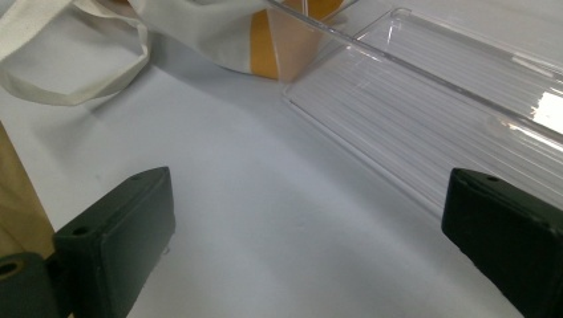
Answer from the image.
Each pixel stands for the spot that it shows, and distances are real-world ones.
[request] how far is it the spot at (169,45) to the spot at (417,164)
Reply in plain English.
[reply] My estimate is 0.241 m.
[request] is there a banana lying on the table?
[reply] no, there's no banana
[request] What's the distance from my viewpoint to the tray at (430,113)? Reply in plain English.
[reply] Roughly 0.194 m.
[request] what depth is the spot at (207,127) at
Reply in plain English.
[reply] It's roughly 0.210 m from the lens.
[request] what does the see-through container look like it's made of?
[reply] clear plastic
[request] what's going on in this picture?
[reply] a gripper's two dark fingers are open over a white surface, with a clear ribbed container and a cream and orange fabric item further back.
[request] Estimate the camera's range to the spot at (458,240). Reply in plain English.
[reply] I'd say 0.087 m.
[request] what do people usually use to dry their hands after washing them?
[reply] a towel
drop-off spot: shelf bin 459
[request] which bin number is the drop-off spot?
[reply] the drop-off spot is shelf bin 459.
